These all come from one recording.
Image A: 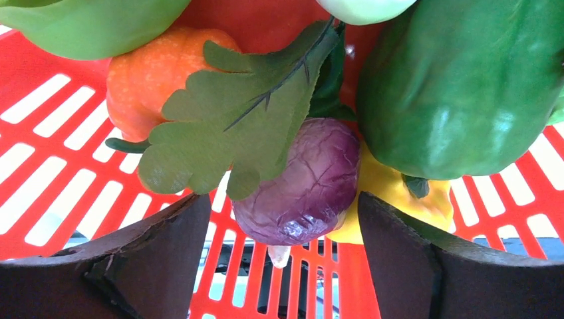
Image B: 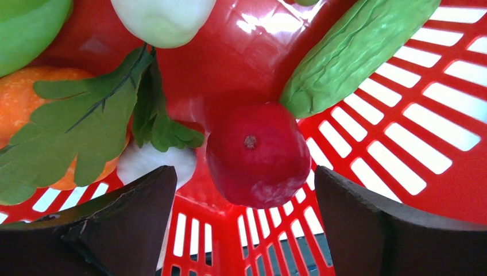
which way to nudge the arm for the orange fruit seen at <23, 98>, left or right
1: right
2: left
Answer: 2
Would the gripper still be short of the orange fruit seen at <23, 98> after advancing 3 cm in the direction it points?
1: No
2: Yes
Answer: 1
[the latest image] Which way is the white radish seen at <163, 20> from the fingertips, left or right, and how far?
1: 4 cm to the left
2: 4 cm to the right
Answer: 1
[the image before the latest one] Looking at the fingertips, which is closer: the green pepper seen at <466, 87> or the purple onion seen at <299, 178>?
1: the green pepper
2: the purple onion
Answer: 2
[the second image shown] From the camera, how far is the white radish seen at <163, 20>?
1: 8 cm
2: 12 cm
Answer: 2
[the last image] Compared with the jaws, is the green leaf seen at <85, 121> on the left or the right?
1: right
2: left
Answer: 2
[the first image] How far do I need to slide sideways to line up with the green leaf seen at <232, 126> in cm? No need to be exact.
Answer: 2 cm to the left
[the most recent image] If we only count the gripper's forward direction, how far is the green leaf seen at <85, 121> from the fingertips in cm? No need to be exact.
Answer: 1 cm
